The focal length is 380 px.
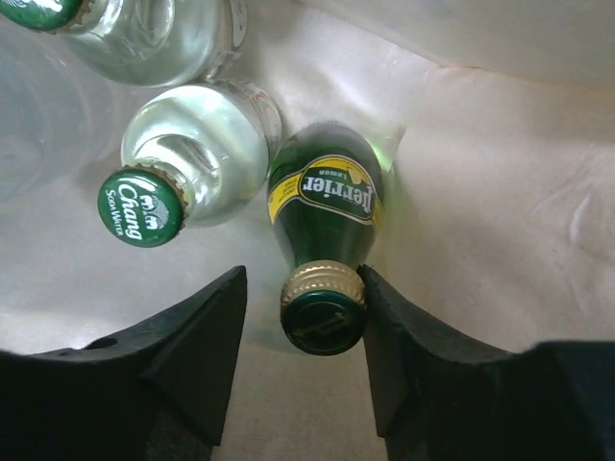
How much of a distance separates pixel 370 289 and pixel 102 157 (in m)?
0.14

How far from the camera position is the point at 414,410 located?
0.197 feet

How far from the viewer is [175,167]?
0.13 metres

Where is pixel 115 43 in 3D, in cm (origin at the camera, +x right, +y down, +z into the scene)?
(-6.8, -6.3, 12.8)

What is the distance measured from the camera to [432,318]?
0.09 metres

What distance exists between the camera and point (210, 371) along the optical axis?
100 mm

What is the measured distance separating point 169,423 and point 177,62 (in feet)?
0.44

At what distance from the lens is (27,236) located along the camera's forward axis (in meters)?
0.18

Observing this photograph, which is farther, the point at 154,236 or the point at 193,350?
the point at 154,236

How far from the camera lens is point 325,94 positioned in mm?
259

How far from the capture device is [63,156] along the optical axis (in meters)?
0.15

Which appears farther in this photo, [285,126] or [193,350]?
[285,126]

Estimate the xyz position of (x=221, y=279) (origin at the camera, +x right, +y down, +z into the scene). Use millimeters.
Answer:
(-31, 17, 126)

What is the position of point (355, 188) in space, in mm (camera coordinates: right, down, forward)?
(18, -17, 167)

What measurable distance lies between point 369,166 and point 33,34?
148 millimetres

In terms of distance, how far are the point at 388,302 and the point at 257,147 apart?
10.2cm

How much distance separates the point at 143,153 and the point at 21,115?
0.04 metres

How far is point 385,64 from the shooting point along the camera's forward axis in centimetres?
24.8

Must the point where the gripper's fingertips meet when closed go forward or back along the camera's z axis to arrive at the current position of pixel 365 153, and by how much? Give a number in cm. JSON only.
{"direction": "forward", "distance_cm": 5.0}

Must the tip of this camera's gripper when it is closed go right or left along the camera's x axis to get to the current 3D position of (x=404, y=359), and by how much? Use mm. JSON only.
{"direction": "right", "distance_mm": 21}

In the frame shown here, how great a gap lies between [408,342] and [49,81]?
156 millimetres

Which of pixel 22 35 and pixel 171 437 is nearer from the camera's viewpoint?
pixel 171 437

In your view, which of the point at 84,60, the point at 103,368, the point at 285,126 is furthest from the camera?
the point at 285,126

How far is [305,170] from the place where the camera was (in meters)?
0.17

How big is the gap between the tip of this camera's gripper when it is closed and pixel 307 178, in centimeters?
4.5

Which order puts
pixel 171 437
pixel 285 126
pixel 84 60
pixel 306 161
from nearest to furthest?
pixel 171 437 → pixel 84 60 → pixel 306 161 → pixel 285 126

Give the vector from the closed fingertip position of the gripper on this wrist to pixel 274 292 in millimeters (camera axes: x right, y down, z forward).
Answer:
(-16, 16, 52)
